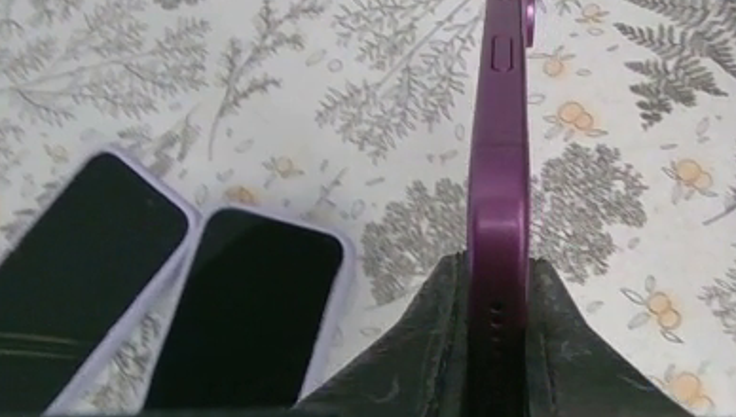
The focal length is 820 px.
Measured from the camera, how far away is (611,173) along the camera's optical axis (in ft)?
1.168

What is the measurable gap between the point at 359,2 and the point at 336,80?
0.043m

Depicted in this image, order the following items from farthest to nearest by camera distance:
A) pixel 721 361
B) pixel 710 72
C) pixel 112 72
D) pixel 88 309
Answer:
1. pixel 112 72
2. pixel 88 309
3. pixel 710 72
4. pixel 721 361

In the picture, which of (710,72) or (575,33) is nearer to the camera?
(710,72)

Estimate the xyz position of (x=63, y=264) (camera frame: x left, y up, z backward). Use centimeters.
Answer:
(13.9, -2.5, -41.3)

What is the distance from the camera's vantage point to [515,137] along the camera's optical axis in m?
0.111

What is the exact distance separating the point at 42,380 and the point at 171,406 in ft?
0.214

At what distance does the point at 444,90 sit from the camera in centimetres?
38.9

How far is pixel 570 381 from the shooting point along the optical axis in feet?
0.281

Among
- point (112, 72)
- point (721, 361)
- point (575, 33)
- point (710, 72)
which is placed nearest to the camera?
point (721, 361)

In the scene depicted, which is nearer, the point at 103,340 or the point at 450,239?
the point at 450,239

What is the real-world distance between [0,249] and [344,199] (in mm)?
175

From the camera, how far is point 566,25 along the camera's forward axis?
0.378 metres

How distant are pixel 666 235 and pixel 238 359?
0.196 metres

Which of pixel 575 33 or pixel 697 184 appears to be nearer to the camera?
pixel 697 184

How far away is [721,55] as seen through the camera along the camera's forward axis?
1.156 ft

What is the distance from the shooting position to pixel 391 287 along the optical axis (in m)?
0.375

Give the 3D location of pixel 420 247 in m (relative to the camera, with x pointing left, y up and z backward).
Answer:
(-0.025, -0.017, -0.375)

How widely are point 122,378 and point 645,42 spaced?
0.288 metres

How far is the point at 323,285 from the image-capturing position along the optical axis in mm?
372

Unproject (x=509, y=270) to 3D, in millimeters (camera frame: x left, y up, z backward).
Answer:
(-18, -8, -100)

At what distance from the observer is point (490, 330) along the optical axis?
10.4cm

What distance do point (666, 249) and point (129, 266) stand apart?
9.65 inches
